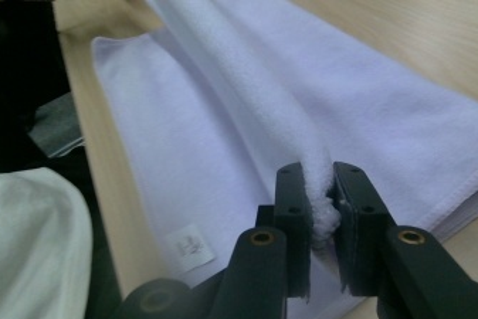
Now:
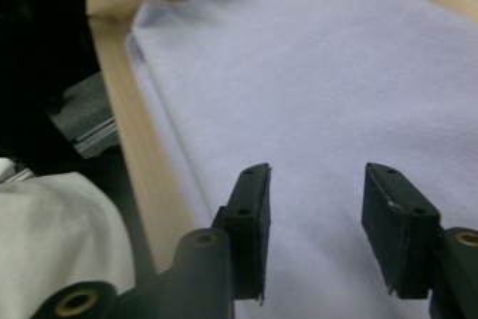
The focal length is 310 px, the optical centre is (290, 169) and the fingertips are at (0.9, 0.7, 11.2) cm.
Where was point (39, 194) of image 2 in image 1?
[10, 179]
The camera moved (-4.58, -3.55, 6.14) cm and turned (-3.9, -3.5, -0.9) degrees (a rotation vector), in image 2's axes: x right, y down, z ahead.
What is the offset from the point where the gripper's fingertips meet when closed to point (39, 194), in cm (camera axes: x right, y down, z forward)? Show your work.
In image 1: (10, 179)
Lens distortion: small
Without the rotation = (10, 179) rotated by (3.9, 3.5, 0.9) degrees = (43, 154)
Shift in y = 154 − 194 = -40 px
Pixels from centre = 154 − 169 = -15 px
Depth = (focal length × move down − pixels from centre × move ahead) / shift = (310 × (-3.55) − (-15) × 6.14) / (-40) = (-1100.5 − (-92.1)) / (-40) = -1008.4 / (-40) = 25.2 cm
Right of the camera ≈ -20.7 cm
Down from the camera ≈ 2.1 cm
Offset = (right, down, depth) − fingertips = (-20.7, 2.1, 25.2) − (0.9, 0.7, 11.2) = (-21.6, 1.4, 14.0) cm
Would the fingertips close on that exact spot? no
